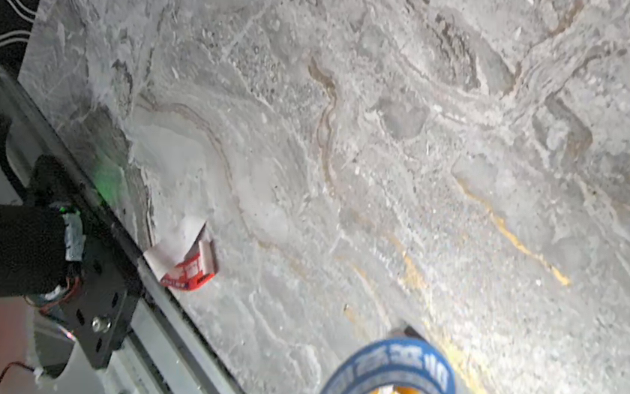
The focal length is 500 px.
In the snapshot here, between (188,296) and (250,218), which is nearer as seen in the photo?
(250,218)

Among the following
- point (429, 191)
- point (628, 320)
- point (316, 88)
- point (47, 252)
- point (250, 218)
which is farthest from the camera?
point (47, 252)

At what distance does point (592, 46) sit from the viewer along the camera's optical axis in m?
0.171

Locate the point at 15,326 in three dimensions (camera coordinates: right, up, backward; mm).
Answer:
(-251, -105, -536)

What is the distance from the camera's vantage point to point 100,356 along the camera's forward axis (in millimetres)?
405

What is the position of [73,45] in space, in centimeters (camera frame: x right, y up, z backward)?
(-20.5, 12.8, -52.1)

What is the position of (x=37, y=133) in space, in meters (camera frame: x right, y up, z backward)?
(-0.247, 0.057, -0.557)

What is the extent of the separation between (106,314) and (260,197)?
0.526 ft

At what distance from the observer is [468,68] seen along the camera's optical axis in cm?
21.2

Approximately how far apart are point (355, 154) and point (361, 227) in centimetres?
3.5

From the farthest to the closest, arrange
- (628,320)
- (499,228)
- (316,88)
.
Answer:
(316,88), (499,228), (628,320)

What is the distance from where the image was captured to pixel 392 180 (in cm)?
23.9

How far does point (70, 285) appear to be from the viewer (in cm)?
43.6

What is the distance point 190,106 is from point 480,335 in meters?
0.252

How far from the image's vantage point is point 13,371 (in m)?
0.529

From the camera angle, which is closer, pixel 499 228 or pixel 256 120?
pixel 499 228

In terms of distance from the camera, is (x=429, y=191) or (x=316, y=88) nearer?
(x=429, y=191)

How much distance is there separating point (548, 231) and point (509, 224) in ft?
0.056

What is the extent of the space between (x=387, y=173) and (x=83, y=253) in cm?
28.2

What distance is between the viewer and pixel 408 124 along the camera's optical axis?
235 millimetres

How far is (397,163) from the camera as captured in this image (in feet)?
0.780

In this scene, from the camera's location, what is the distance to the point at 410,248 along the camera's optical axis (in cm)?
22.8

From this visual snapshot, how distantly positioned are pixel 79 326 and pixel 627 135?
400 mm
